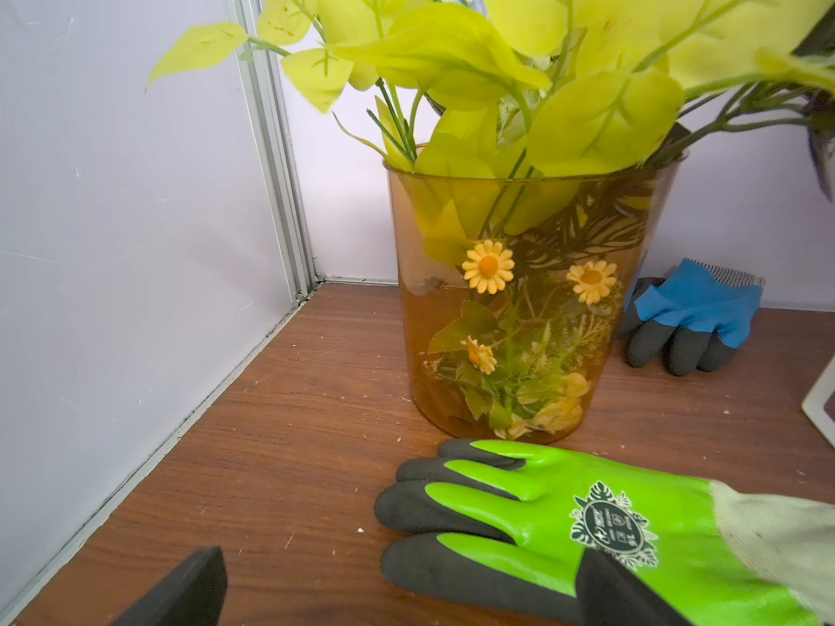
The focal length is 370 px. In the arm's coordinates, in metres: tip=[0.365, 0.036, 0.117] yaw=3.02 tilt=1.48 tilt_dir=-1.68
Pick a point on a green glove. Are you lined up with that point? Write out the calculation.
Green glove: at (762, 565)
Going straight down, the gripper lands: below the picture
Gap right in the picture ≈ 0.172 m
Gap up in the picture ≈ 0.042 m
Picture right, in the arm's axes = (cos(yaw), sin(yaw)) = (cos(3.02), sin(3.02)) = (-0.993, 0.121)
Picture up, in the arm's axes = (-sin(yaw), cos(yaw)) = (-0.121, -0.993)
Move = gap right × picture right + gap up × picture up = 0.172 × (-0.993, 0.121) + 0.042 × (-0.121, -0.993) = (-0.176, -0.021) m
Target = tip + move = (0.365, 0.036) + (-0.176, -0.021) = (0.189, 0.015) m
Distance to move = √((-0.176)² + (-0.021)²) = 0.177 m
Lined up (within 0.02 m)? 0.177 ≥ 0.02, so no
